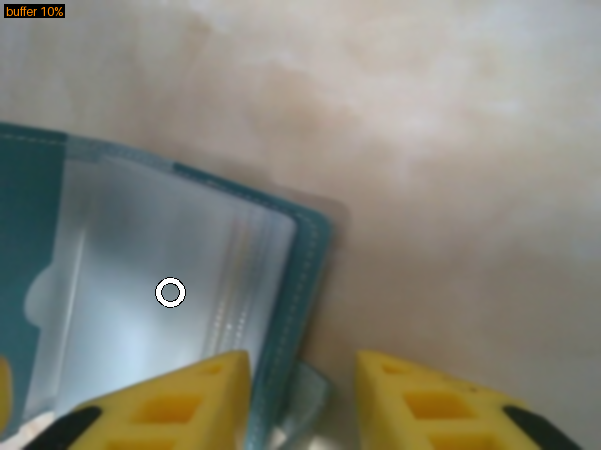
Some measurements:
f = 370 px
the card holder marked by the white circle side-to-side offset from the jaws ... Left: 40 millimetres
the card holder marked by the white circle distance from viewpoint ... 111 millimetres
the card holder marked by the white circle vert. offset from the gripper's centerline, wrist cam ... Up: 7 millimetres
